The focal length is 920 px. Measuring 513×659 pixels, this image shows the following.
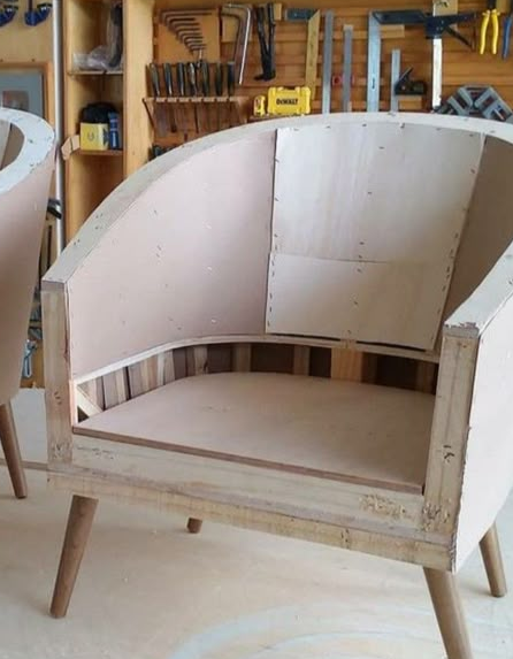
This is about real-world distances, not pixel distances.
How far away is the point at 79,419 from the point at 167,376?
0.95ft

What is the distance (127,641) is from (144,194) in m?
0.69

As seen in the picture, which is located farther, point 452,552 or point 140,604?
point 140,604

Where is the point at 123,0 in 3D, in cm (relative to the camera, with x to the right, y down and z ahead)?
(-48, -118, 321)

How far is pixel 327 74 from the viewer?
315 cm

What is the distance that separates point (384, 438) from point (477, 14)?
2093 mm

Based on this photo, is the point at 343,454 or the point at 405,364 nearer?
the point at 343,454

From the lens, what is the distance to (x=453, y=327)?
3.52 ft

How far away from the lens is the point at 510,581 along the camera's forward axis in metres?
1.66

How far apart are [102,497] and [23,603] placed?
0.33m

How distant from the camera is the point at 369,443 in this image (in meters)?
1.31

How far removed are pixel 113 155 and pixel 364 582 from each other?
2.32m

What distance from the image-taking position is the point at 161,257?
1.56m

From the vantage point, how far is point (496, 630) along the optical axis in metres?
1.51

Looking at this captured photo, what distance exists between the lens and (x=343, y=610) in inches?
61.3

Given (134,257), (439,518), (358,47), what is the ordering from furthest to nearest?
(358,47) → (134,257) → (439,518)

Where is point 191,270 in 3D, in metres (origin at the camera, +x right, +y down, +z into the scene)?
(-0.12, -0.10, 1.64)

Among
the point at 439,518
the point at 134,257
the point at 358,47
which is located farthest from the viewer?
the point at 358,47

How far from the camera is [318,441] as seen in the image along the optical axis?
1.31m

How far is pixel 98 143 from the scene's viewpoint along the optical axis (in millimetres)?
3390

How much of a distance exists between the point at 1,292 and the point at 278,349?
53 centimetres

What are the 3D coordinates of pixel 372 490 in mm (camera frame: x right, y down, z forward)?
(143, 199, 1173)
